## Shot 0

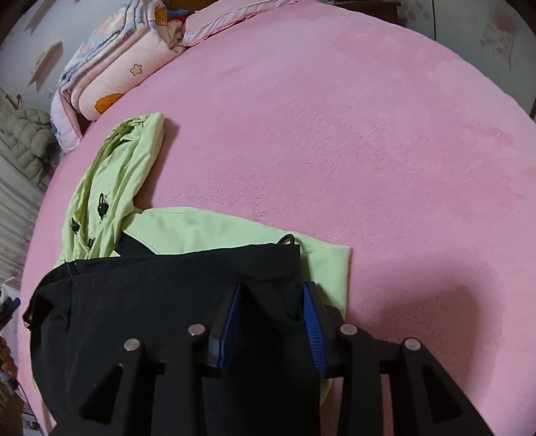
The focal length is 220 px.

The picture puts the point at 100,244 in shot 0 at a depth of 19 cm.
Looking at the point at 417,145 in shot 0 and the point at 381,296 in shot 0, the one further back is the point at 417,145 in shot 0.
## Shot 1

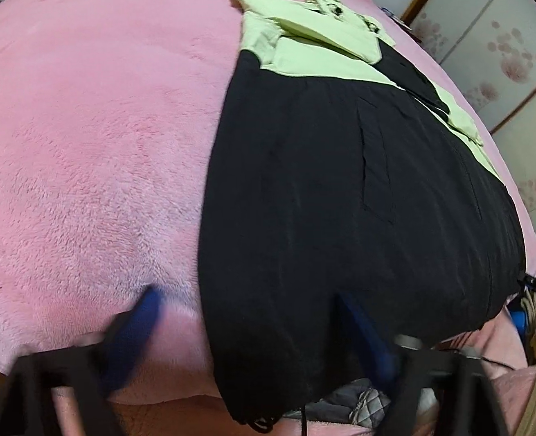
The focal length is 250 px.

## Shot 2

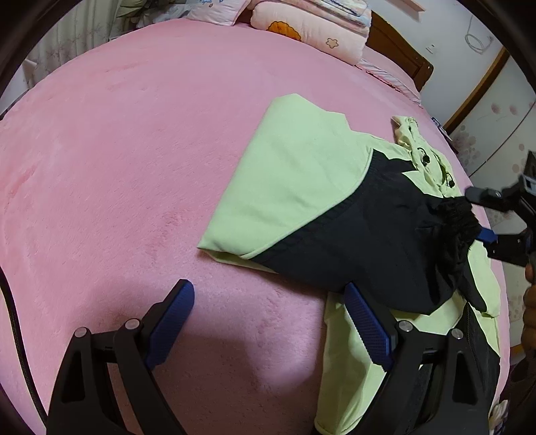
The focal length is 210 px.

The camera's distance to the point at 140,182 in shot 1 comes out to 12 cm.
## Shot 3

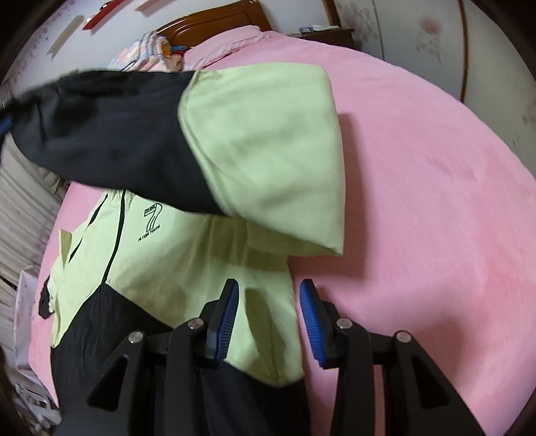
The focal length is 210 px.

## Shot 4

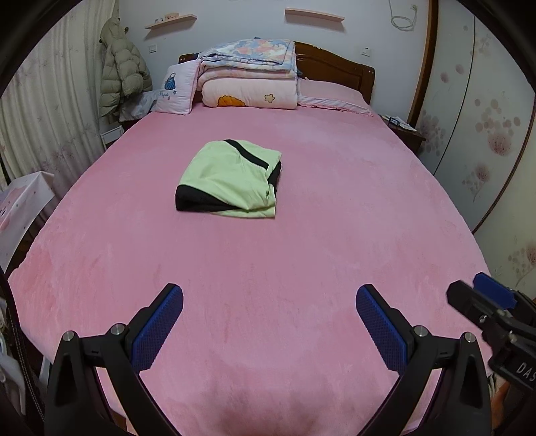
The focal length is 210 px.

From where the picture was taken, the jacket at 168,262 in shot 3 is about 20 cm away.
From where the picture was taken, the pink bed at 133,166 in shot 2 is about 13 cm away.
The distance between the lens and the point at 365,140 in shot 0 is 15 cm.
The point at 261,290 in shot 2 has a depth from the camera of 12 cm.
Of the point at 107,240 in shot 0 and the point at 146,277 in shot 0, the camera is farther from the point at 107,240 in shot 0.
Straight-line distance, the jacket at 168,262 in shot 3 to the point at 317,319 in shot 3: 18 cm.
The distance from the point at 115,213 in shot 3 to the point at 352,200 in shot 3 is 42 cm.
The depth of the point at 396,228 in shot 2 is 17 cm.
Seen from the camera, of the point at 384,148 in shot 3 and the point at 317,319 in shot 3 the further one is the point at 384,148 in shot 3.
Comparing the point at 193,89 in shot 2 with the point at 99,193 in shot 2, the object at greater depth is the point at 193,89 in shot 2.
